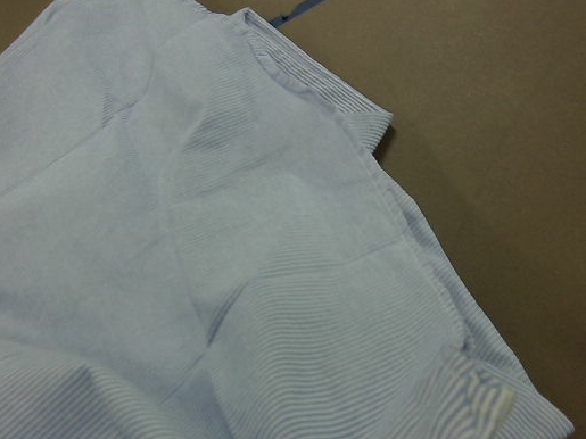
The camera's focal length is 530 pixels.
Compute the depth of the spot at (494, 74) in camera coordinates. (in inches) Tell me briefly.
Close to 13.0 in.
Is the spot at (549, 245) at less than 19 in from the camera? Return a boolean.
True
If I'm looking through this camera, how far away is the spot at (542, 254)? (in inches) Tell me briefly.
Looks like 11.2 in.
